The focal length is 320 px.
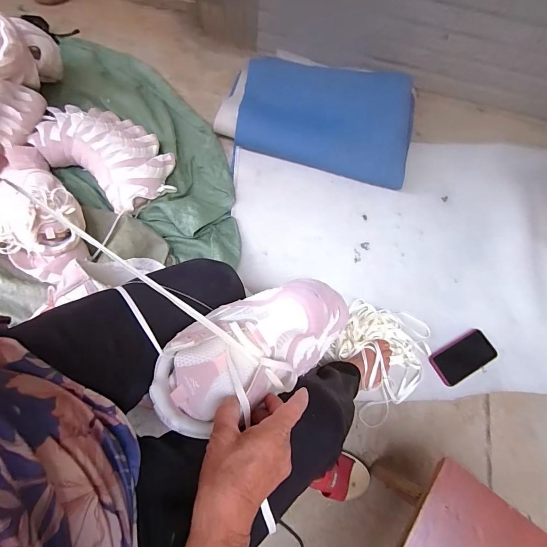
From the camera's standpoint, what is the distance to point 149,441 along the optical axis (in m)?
0.398

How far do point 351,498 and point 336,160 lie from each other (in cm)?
87.4

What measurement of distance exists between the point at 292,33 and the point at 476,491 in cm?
132.5

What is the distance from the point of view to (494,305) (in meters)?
0.874

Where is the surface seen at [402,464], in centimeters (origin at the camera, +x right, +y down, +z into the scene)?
(28.4, 42.2, 72.4)

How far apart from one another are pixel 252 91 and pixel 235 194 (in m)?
0.358

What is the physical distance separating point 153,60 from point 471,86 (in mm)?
1097

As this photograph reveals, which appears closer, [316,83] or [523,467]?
[523,467]

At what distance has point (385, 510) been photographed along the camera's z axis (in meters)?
0.691

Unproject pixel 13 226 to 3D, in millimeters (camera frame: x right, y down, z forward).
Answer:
(-588, -107, 730)

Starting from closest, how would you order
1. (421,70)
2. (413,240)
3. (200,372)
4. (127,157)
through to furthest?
(200,372)
(127,157)
(413,240)
(421,70)

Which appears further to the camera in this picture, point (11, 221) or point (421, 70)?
point (421, 70)

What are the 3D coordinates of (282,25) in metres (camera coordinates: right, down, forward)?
(0.031, -0.849, 1.095)

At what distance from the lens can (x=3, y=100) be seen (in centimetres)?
80.5

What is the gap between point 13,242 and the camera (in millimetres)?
759

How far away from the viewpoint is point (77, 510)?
258 millimetres

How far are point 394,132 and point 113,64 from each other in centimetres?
95.3

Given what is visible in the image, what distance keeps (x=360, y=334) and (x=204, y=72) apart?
0.999 meters

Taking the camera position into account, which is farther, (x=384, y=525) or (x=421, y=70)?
(x=421, y=70)

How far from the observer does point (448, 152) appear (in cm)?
106.8

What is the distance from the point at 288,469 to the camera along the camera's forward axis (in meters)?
0.291

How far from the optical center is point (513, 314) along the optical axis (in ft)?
2.822

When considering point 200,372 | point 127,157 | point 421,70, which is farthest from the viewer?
point 421,70
